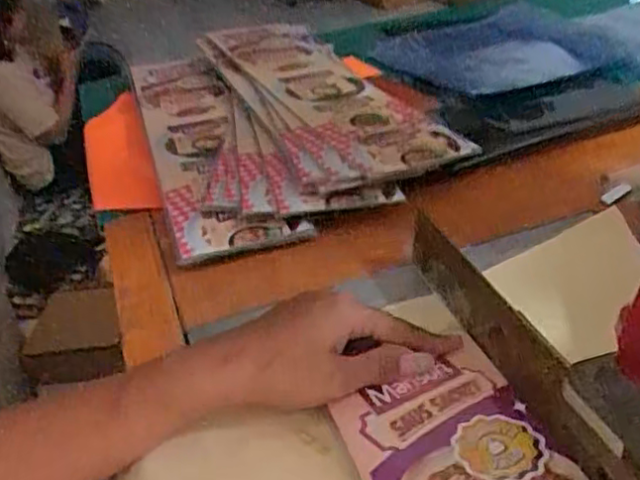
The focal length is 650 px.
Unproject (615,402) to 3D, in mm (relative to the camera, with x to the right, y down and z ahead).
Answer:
(139, 76, 305)

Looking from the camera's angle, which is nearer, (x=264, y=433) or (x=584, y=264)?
(x=264, y=433)

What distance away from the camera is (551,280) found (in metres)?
0.580

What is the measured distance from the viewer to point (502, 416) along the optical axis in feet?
1.382

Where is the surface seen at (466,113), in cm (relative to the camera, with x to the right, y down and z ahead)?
(21.3, -18.4, 94.7)

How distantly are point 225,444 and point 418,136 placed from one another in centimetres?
41.7

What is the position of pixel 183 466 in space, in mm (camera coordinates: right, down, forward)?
(-90, 150, 430)

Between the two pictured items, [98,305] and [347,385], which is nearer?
[347,385]

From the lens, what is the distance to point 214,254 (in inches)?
24.06

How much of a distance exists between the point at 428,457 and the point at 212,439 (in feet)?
0.471

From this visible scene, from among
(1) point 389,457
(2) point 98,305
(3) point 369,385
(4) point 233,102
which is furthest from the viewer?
(2) point 98,305

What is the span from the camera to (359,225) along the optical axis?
631mm

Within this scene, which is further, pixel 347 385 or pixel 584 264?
pixel 584 264

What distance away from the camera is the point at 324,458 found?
41.2 cm

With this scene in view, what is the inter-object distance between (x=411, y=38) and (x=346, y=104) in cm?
36.1

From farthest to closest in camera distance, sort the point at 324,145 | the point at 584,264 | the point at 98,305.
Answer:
the point at 98,305 → the point at 324,145 → the point at 584,264

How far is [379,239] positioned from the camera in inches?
24.05

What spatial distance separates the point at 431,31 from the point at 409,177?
54.1 cm

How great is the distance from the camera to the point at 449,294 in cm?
53.8

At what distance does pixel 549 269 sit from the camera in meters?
0.569

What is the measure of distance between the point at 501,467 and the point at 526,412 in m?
0.049

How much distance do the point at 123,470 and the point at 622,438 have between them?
0.310 meters

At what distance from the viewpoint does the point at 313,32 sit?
1117 mm
